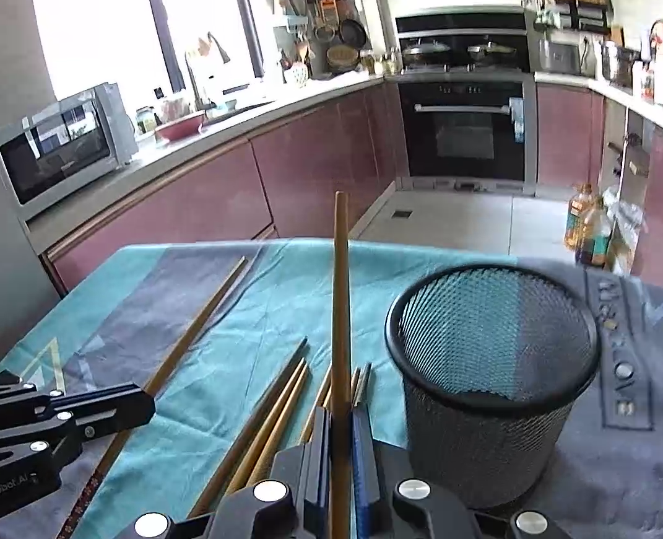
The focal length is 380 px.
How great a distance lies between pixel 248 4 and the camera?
1.991 meters

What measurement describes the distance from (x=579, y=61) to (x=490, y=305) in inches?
98.50

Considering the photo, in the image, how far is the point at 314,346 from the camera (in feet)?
0.974

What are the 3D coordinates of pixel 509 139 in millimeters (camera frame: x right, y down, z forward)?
(1085, -843, 2088)

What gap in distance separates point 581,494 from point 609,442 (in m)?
0.042

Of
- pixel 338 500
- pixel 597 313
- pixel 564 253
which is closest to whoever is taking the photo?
pixel 338 500

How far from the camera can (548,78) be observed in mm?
1761

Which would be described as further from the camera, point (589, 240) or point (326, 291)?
point (589, 240)

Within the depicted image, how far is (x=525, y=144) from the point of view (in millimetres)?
2055

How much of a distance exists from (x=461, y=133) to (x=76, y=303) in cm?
231.2

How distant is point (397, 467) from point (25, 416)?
0.603ft

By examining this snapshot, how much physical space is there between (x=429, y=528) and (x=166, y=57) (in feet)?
6.762

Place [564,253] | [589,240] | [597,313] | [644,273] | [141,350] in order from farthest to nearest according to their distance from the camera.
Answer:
[564,253]
[589,240]
[644,273]
[141,350]
[597,313]

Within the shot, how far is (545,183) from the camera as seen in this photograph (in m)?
2.122

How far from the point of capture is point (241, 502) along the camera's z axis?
6.8cm

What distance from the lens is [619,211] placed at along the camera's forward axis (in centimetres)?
127.3

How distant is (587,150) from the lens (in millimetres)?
1860

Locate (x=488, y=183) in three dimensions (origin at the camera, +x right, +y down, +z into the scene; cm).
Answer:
(102.2, -59.4, 231.5)

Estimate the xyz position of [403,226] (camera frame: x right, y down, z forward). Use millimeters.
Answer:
(405, -247, 2113)

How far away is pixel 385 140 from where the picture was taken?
2.367 m

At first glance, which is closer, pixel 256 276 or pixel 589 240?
pixel 256 276

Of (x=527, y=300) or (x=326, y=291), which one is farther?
(x=326, y=291)

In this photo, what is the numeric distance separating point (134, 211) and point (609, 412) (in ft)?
3.034
